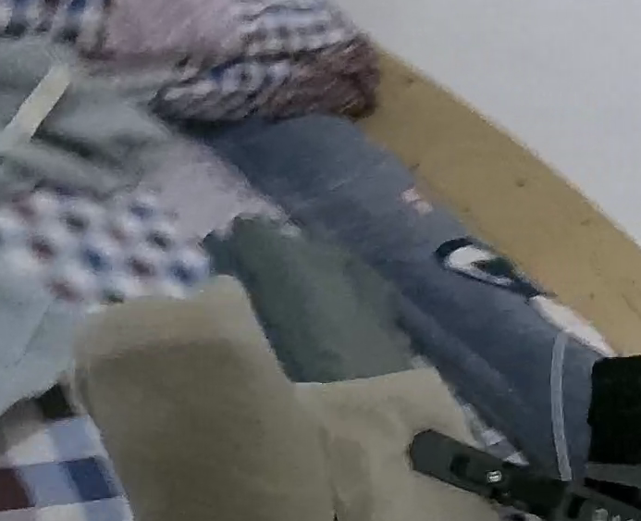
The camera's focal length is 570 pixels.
> If I'm looking through this camera, how far away is the spot at (230,67)? (in millimeters) Format: JSON
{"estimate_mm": 904}
> If I'm looking through this camera, how far away is the spot at (395,98)? (in millimeters) Format: JSON
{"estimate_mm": 1267}
> If I'm looking through this camera, how far away is the spot at (535,12)? (in millimeters) Format: JSON
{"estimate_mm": 1179}
> If I'm looking through this camera, how far away is the spot at (362,175)? (in millimeters) Format: JSON
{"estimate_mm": 1013}
> If I'm looking through this camera, how far away is the spot at (388,35)? (in millimeters) Format: JSON
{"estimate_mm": 1365}
> If I'm looking through this camera, how far away is the spot at (182,168)? (in millimeters) Format: JSON
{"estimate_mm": 798}
> Compute the norm of the vector from the spot at (535,12) to the spot at (182,168). (in millimeters) Format: JSON
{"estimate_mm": 922}
> Estimate how far from the lens the spot at (7,459) is. (in millimeters) Format: JSON
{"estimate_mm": 215}
